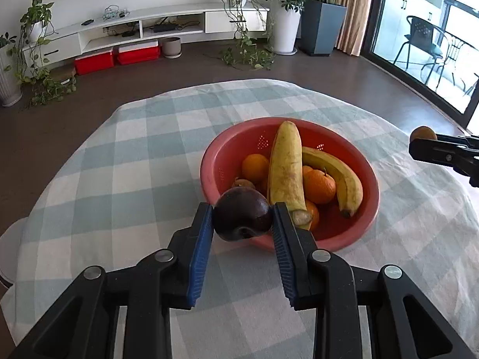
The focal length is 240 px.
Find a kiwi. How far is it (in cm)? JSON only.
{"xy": [424, 133], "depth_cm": 16.6}
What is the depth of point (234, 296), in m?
0.196
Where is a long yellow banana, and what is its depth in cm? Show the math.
Location: (287, 168)
Edges: (267, 180), (303, 174)
Apparent size = sqrt((303 - 267)**2 + (180 - 174)**2) = 36 px
Physical size ~ 3.8 cm
Depth = focal length * physical size / apparent size = 240 * 3.8 / 36 = 25.3 cm
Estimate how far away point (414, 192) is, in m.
0.299
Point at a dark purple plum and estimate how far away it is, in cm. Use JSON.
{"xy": [244, 217], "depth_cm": 10.7}
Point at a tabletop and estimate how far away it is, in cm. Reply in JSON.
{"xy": [113, 172], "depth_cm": 29.7}
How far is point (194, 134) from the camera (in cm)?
37.3
